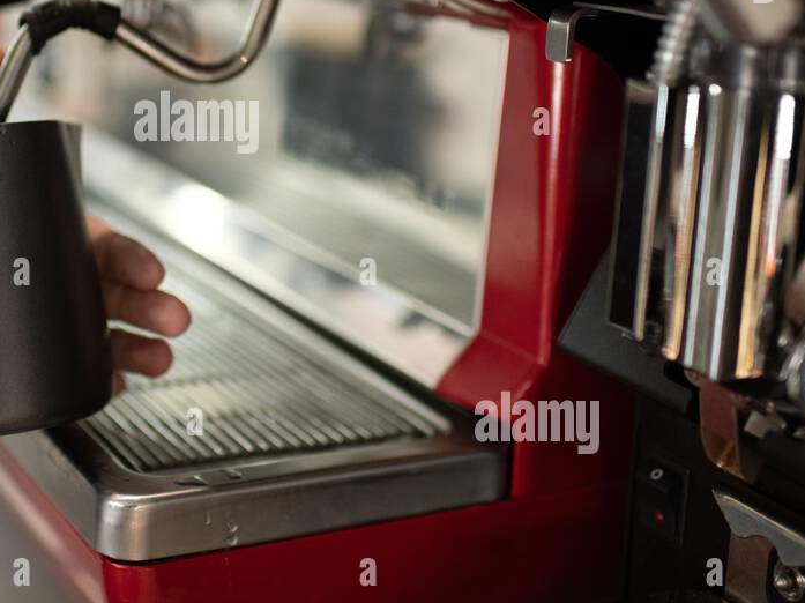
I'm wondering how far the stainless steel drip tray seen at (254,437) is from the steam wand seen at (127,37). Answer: They're about 15.7 cm apart.
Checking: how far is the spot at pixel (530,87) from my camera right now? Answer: Maybe 69.6 cm.
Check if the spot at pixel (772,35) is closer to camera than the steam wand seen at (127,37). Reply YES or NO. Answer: YES
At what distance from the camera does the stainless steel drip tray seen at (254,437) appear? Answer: 71.4 cm from the camera.
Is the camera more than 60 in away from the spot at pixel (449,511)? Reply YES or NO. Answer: NO
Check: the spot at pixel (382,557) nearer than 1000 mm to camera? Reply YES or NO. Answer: YES
